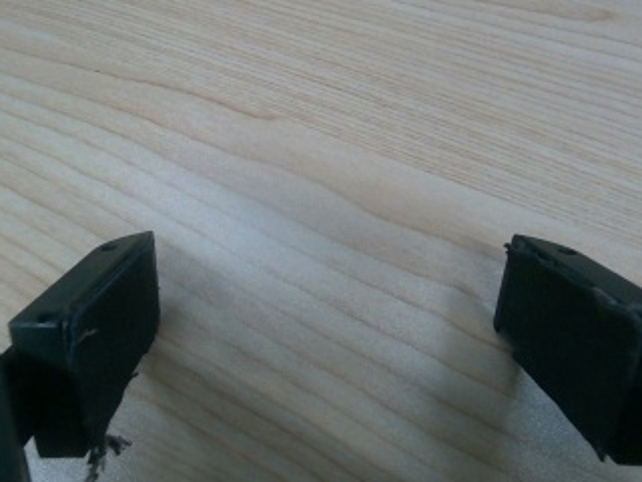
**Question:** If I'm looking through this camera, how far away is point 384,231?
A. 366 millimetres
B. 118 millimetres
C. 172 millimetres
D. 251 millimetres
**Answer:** B

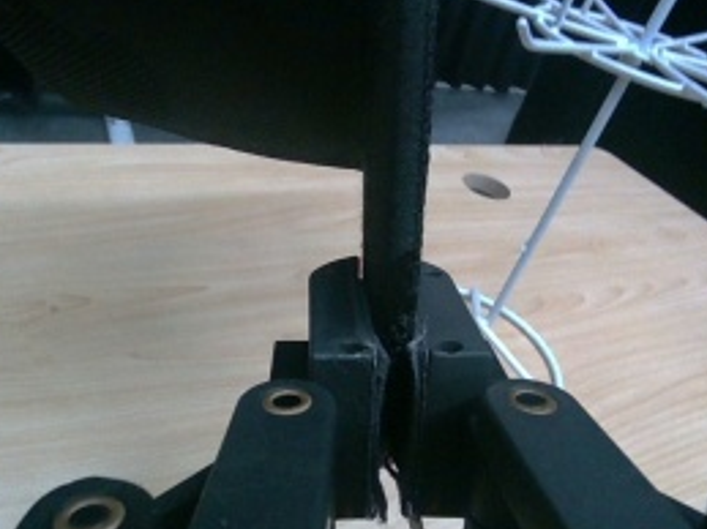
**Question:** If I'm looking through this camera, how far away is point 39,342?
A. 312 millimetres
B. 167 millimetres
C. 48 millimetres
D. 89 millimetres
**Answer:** A

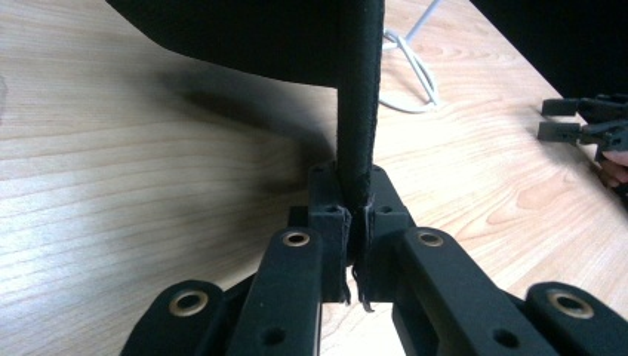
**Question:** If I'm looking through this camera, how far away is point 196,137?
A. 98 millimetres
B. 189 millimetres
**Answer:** B

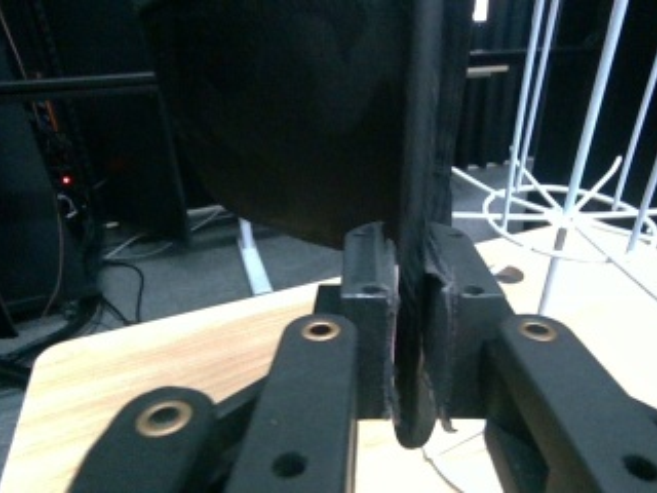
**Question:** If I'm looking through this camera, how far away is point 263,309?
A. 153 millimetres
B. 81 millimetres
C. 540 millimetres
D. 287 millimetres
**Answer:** C

